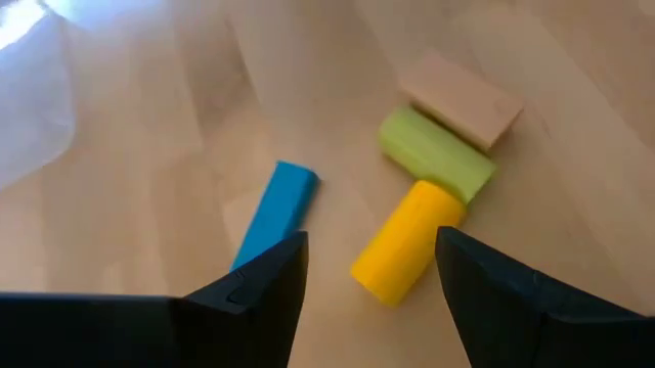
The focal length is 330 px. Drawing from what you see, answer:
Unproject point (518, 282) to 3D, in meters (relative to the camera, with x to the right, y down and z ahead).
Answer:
(0.039, 0.020, 0.067)

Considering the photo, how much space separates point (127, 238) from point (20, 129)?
0.15 meters

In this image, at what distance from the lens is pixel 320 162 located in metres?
0.21

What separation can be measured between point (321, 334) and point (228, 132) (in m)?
0.15

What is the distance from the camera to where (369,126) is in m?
0.21

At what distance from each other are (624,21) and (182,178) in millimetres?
292

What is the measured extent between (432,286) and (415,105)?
0.10 meters

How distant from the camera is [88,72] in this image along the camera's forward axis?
0.28m

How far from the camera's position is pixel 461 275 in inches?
3.41

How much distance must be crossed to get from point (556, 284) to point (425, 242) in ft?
0.31

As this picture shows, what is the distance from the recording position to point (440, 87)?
0.18 metres

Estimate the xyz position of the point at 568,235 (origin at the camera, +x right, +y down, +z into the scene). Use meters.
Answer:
(0.122, 0.025, 0.168)

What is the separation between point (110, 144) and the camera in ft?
0.83

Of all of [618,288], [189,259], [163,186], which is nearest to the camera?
[618,288]

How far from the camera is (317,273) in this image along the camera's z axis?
191mm

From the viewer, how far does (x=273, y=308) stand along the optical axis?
6.7 centimetres

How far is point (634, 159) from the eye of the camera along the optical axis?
0.17m

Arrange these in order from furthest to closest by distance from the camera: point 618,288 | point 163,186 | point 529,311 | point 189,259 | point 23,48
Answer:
1. point 23,48
2. point 163,186
3. point 189,259
4. point 618,288
5. point 529,311

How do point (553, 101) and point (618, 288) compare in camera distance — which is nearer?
point (618, 288)

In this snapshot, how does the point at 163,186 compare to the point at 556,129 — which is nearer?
the point at 556,129

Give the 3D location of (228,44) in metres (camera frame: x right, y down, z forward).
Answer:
(-0.079, -0.111, 0.255)

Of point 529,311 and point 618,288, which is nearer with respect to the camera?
point 529,311

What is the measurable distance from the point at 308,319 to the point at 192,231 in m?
0.10
